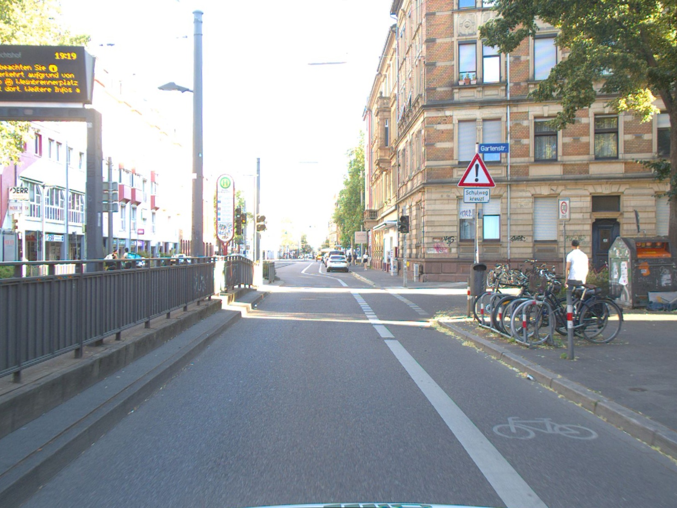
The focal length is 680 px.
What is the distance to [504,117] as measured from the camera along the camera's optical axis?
33.4 metres

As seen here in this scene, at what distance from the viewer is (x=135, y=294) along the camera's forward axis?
9130mm

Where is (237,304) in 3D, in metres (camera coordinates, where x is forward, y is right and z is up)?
(17.96, -2.66, -1.27)

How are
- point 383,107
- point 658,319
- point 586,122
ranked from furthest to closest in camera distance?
point 383,107 → point 586,122 → point 658,319

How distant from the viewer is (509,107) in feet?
109

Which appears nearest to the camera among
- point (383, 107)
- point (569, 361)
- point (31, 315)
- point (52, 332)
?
point (31, 315)

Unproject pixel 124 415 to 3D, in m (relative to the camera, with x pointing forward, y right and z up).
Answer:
(6.21, -1.94, -1.40)

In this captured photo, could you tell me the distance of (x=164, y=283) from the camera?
35.6 feet

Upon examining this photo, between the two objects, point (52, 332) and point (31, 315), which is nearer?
point (31, 315)

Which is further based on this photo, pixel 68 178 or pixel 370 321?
pixel 68 178

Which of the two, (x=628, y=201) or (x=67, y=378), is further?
(x=628, y=201)

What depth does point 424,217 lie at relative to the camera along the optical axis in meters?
35.0

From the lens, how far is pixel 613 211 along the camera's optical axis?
106 feet

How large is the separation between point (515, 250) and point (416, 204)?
22.6ft

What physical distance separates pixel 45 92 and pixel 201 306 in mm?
6852

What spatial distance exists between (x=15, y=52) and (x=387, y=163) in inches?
1738

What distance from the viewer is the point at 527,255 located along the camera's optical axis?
3310 cm

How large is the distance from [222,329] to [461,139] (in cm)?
2373

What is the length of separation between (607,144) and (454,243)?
28.1ft

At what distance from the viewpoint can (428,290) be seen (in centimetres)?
2792

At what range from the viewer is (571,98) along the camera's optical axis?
62.8 feet

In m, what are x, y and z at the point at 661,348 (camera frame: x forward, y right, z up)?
(10.11, 4.78, -1.33)

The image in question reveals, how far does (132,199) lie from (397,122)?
35.3 metres
